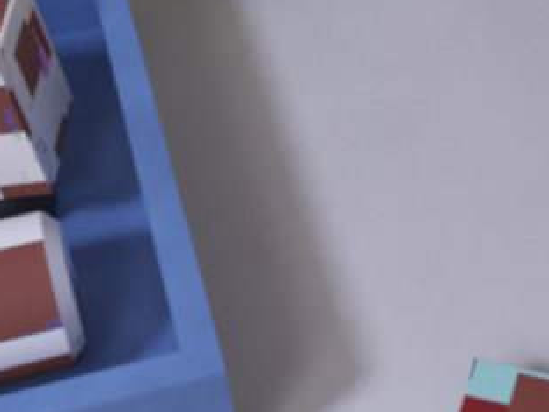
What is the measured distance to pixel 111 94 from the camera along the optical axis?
71.5cm

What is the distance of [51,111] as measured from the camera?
2.072 ft

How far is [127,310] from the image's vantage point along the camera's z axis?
0.623 meters

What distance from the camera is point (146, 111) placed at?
0.602 meters
